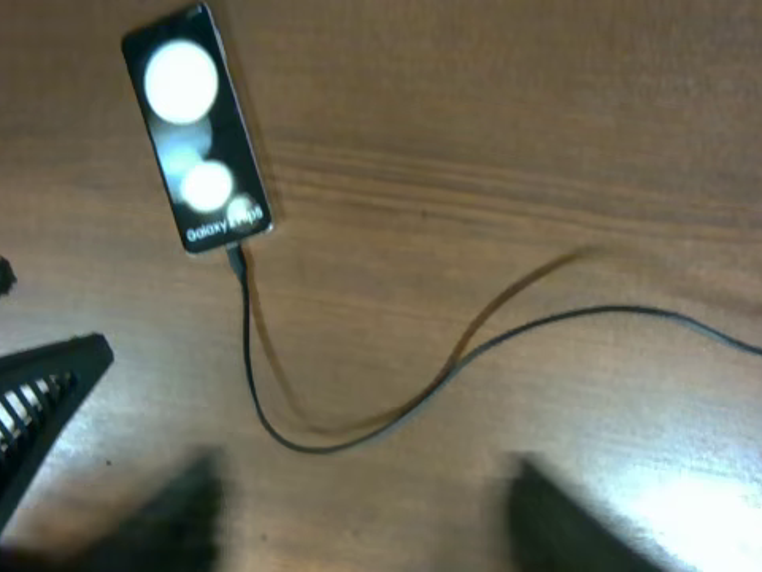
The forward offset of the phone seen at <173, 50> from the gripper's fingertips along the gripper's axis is 32.1 centimeters.
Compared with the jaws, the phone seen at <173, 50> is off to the left.
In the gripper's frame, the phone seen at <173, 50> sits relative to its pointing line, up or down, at 7.2 centimeters up.
